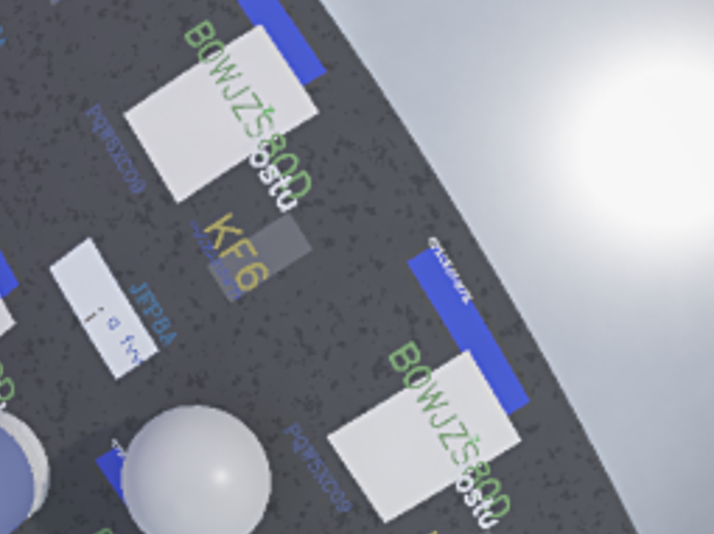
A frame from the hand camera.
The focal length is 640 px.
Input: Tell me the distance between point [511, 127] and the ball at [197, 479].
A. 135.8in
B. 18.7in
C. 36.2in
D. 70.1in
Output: C
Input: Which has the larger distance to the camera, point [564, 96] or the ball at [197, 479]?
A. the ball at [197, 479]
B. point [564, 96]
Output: B
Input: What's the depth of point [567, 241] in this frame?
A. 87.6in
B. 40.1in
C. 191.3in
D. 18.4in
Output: B
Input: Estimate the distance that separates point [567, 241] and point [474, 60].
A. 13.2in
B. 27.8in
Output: A
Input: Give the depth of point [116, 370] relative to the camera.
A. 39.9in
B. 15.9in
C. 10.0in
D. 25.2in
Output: C
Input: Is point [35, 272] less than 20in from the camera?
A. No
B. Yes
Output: B
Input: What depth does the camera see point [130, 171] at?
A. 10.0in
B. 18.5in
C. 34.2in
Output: A
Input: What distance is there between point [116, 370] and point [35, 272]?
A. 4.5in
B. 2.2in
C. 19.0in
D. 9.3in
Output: B
